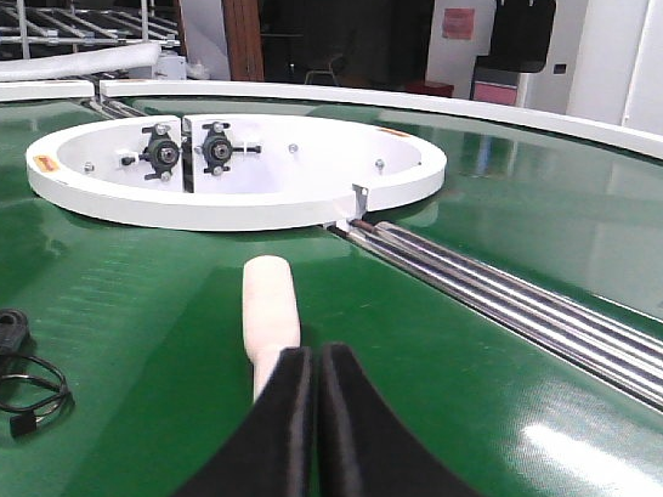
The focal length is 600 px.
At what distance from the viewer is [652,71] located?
3.373 meters

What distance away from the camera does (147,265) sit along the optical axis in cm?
59.9

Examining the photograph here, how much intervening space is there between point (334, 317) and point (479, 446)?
0.181m

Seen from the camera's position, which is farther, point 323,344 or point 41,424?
point 323,344

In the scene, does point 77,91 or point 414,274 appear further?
point 77,91

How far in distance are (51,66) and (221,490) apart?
211.9 centimetres

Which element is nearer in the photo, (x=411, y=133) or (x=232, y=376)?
(x=232, y=376)

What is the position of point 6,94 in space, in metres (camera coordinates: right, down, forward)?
(-0.763, -0.363, 1.398)

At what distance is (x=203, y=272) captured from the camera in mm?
593

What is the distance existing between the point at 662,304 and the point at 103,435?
51.5 centimetres

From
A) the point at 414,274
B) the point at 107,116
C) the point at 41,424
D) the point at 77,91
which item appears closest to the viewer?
the point at 41,424

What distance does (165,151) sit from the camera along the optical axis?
3.617ft

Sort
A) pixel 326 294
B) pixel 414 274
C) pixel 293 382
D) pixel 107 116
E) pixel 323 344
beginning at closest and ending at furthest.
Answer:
pixel 293 382 → pixel 323 344 → pixel 326 294 → pixel 414 274 → pixel 107 116

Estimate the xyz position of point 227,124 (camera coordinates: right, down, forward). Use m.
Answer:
(-0.207, -0.248, 1.192)

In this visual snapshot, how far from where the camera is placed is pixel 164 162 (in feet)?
3.643

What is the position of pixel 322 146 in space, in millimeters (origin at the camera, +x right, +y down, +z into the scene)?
(-18, -206, 1208)

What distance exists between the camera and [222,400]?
16.07 inches

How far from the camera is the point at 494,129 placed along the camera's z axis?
4.747 ft

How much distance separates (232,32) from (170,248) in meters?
1.610

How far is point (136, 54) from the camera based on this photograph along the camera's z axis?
1964 mm

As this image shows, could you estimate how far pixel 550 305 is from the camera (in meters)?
0.574

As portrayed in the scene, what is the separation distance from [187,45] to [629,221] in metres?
2.002

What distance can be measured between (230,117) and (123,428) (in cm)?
91.1
